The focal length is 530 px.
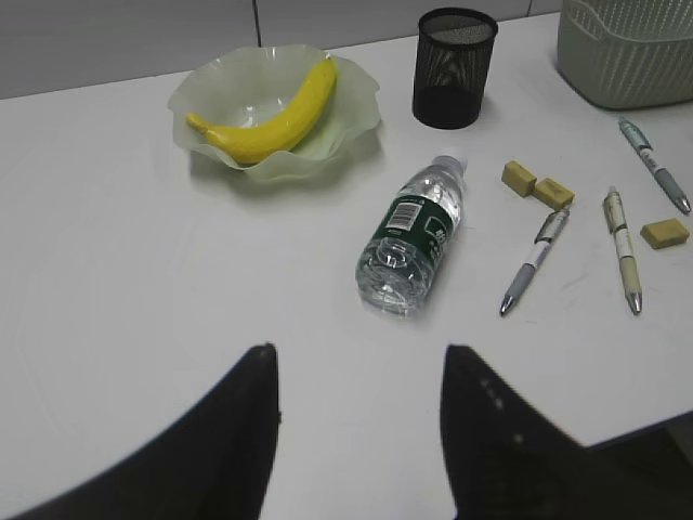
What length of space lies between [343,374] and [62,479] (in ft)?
0.625

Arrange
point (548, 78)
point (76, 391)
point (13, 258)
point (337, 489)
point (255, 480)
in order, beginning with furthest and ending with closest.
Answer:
point (548, 78) → point (13, 258) → point (76, 391) → point (337, 489) → point (255, 480)

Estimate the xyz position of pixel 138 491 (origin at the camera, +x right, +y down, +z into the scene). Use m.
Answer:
(-0.026, 0.031, 0.066)

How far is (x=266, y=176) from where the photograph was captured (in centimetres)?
51.5

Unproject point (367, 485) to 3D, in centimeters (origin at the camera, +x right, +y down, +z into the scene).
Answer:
(1.3, 15.2, 33.3)

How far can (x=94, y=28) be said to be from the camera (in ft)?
2.014

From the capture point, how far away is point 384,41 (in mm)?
727

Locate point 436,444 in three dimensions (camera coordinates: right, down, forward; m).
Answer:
(0.059, 0.133, 0.350)

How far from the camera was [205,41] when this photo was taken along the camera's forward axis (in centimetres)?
66.0

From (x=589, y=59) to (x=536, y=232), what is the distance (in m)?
0.242

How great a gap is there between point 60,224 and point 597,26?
571mm

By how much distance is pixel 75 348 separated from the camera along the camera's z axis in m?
0.403

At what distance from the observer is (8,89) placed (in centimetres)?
63.2

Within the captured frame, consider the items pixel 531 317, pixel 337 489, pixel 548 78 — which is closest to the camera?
pixel 337 489

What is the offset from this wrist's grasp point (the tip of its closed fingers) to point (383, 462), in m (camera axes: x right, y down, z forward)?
(0.021, 0.106, 0.223)

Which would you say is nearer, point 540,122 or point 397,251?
point 397,251

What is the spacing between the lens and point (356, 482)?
33.4cm

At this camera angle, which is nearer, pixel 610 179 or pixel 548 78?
pixel 610 179

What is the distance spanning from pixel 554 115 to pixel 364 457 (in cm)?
44.2

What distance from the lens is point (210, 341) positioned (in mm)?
404

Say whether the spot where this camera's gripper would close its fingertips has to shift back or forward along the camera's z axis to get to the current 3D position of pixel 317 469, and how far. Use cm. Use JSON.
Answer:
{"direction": "forward", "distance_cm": 22.0}

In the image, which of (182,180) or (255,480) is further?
(182,180)

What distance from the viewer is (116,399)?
14.72 inches

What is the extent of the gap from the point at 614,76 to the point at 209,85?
43.3 centimetres

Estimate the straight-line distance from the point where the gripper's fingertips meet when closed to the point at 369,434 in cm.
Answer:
25.3

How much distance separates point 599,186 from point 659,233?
0.253 feet

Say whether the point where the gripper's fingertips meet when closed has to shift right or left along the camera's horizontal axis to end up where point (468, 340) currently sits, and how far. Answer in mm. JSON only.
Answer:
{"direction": "right", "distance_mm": 89}
